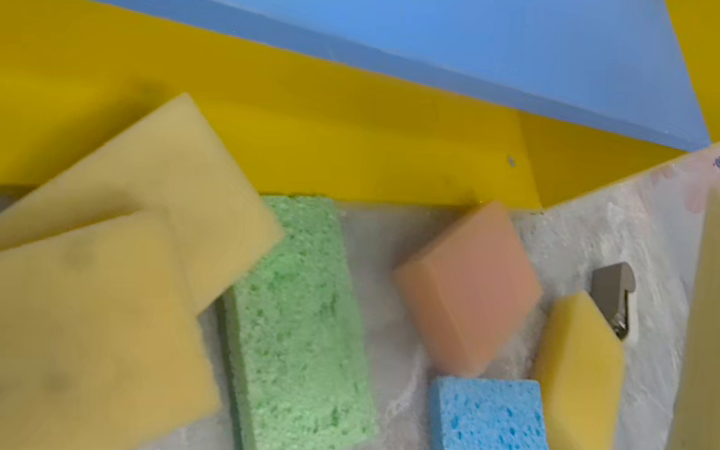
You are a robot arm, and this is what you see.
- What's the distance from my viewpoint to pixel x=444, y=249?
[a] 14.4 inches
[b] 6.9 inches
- a
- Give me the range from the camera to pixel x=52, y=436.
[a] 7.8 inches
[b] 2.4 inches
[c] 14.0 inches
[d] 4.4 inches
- a
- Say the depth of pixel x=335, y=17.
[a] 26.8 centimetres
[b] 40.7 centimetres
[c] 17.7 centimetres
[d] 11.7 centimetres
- c
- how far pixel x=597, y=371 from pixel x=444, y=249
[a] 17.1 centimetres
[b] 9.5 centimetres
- a
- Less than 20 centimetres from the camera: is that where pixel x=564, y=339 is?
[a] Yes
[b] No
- b
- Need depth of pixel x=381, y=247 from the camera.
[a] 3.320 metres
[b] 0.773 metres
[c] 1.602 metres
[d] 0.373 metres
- d
